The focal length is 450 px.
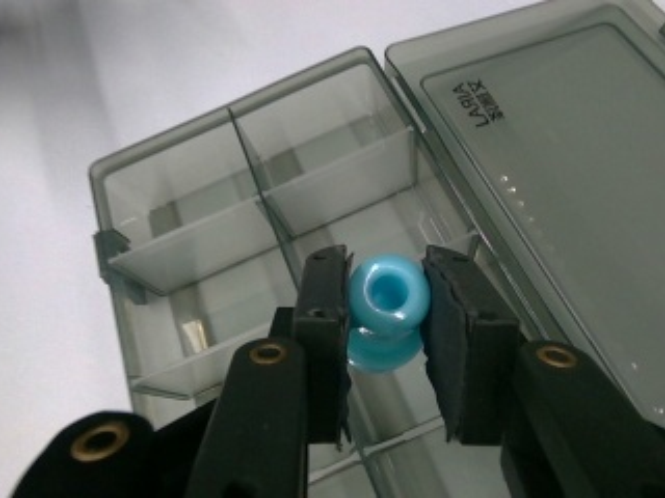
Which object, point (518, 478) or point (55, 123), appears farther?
point (55, 123)

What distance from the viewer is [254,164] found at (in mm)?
192

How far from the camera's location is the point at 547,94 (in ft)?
0.696

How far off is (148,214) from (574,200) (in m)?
0.198

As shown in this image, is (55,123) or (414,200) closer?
(414,200)

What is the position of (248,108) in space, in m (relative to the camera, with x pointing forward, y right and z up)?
(0.194, -0.036, 0.060)

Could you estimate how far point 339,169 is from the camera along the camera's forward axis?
6.88 inches

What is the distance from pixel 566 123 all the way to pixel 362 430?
16.4 centimetres

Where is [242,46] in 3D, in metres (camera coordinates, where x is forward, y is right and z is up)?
(0.264, -0.053, 0.119)

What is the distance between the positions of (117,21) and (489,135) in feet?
0.806

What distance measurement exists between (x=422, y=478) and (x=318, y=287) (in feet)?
0.369

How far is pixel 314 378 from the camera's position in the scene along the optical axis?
76 mm

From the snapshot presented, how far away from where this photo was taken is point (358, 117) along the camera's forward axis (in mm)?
224

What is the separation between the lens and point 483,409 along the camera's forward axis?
7.5 centimetres

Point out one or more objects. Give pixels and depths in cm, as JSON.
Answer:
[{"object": "small blue spool-shaped bead", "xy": [385, 312], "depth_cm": 9.4}, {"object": "box", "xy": [244, 227], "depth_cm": 18.4}]

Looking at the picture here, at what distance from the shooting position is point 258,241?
0.198m

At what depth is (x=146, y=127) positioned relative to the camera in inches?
9.90
